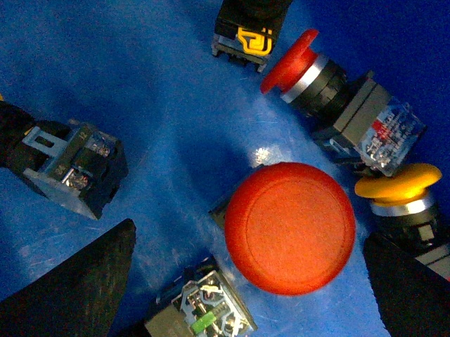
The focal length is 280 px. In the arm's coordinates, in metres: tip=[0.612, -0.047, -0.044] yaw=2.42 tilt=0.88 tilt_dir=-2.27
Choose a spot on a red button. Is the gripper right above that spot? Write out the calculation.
Red button: pixel (290, 226)
Where the gripper would land: (249, 231)
Gap right in the picture ≈ 0.010 m
Gap up in the picture ≈ -0.002 m
Picture right, in the arm's axes = (cos(yaw), sin(yaw)) = (cos(2.42), sin(2.42)) = (-0.751, 0.661)
Picture up, in the arm's axes = (-sin(yaw), cos(yaw)) = (-0.661, -0.751)
Move = gap right × picture right + gap up × picture up = 0.010 × (-0.751, 0.661) + (-0.002) × (-0.661, -0.751) = (-0.006, 0.008) m
Target = tip + move = (0.612, -0.047) + (-0.006, 0.008) = (0.606, -0.039) m
Distance to move = √((-0.006)² + 0.008²) = 0.010 m
Lined up (within 0.02 m)? 0.010 < 0.02, so yes
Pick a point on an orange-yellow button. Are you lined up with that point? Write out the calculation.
Orange-yellow button: pixel (397, 184)
Where the gripper would land: (249, 231)
Gap right in the picture ≈ 0.070 m
Gap up in the picture ≈ 0.025 m
Picture right, in the arm's axes = (cos(yaw), sin(yaw)) = (cos(2.42), sin(2.42)) = (-0.751, 0.661)
Picture up, in the arm's axes = (-sin(yaw), cos(yaw)) = (-0.661, -0.751)
Move = gap right × picture right + gap up × picture up = 0.070 × (-0.751, 0.661) + 0.025 × (-0.661, -0.751) = (-0.069, 0.027) m
Target = tip + move = (0.612, -0.047) + (-0.069, 0.027) = (0.543, -0.020) m
Distance to move = √((-0.069)² + 0.027²) = 0.074 m
Lined up (within 0.02 m)? 0.074 ≥ 0.02, so no
